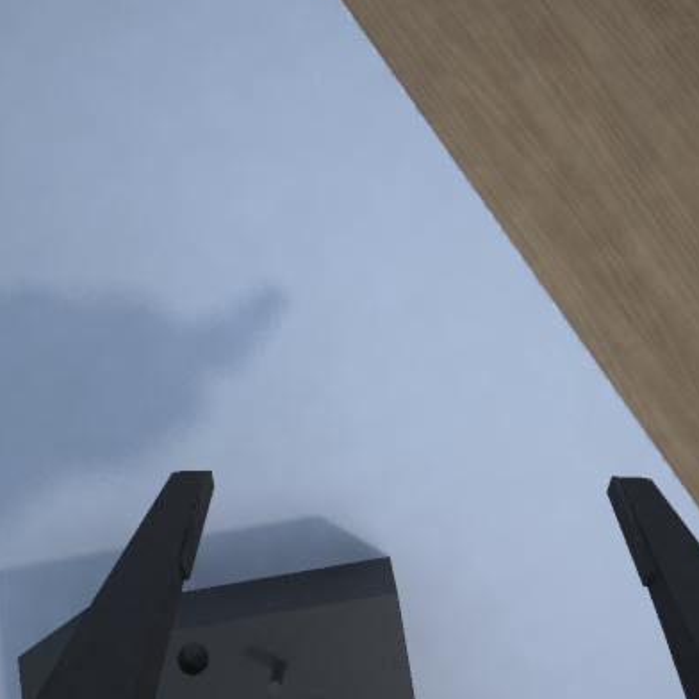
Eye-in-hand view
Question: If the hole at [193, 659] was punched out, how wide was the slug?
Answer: 12 millimeters

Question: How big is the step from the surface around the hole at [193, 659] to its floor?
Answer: 8 millimeters

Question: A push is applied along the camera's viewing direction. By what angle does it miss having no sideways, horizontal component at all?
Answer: 6°

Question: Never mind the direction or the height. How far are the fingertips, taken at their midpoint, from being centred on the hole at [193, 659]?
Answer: 108 millimeters

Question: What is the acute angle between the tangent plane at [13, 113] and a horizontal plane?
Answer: 0°

